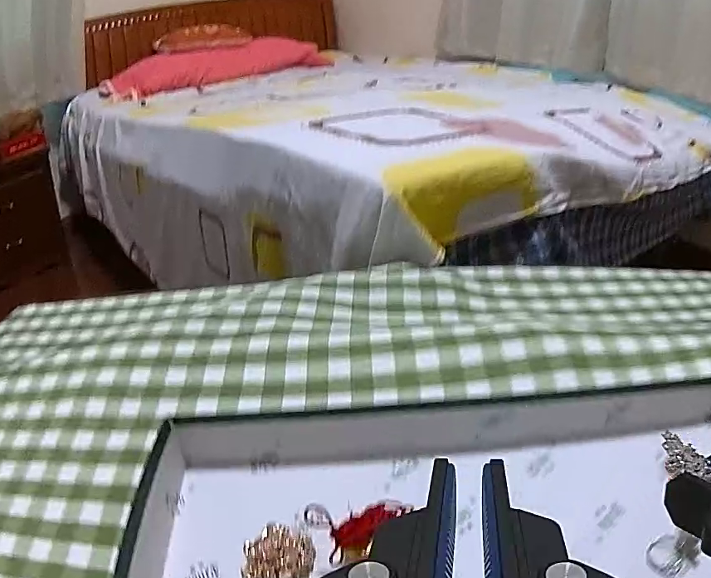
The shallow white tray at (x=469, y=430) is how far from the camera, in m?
It's about 0.260 m away.

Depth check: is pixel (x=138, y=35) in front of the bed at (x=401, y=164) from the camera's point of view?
No.

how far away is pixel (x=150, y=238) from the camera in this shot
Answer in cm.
Depth: 114.4 cm.

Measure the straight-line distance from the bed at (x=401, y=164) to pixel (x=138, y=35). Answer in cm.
Around 211.6 cm, point to point.

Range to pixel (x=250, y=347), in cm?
Estimated at 36.2 cm.

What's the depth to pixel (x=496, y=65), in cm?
About 188.6 cm.

